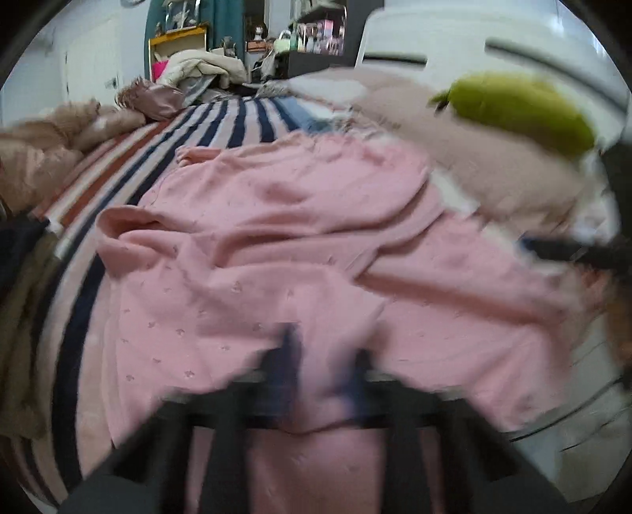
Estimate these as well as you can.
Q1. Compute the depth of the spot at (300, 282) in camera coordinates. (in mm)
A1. Roughly 142 millimeters.

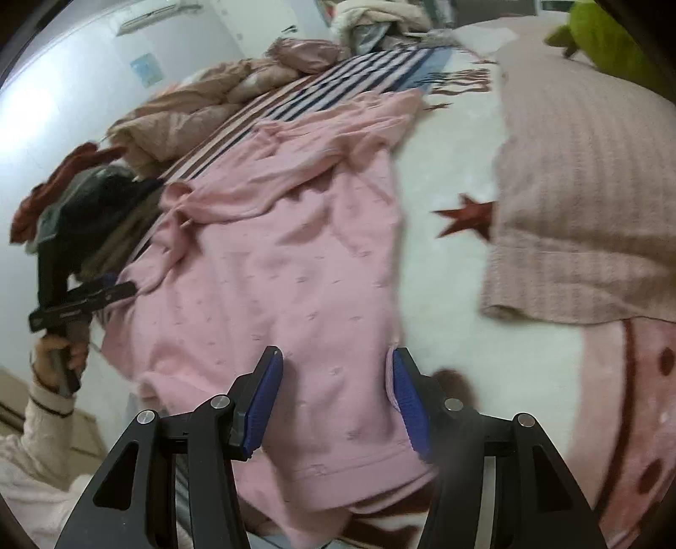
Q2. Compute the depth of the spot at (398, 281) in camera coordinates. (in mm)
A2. Roughly 143 millimeters.

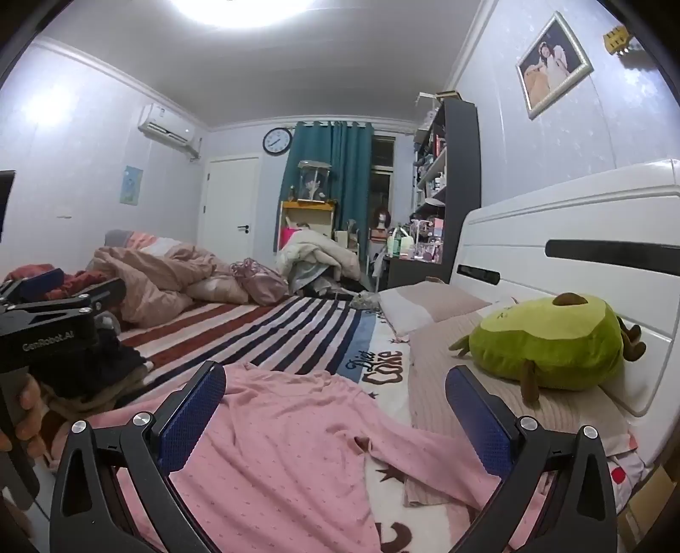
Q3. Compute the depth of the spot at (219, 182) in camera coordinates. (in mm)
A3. Roughly 3305 millimeters.

